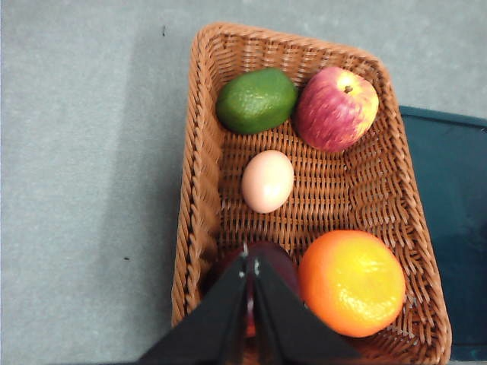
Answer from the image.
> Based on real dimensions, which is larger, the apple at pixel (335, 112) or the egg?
The apple.
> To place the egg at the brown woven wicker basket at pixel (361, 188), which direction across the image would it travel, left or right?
Right.
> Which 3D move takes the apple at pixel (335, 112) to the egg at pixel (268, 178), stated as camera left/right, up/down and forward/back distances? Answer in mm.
58 mm left, then 57 mm down, then 10 mm back.
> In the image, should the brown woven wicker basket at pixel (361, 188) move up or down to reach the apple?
Up.
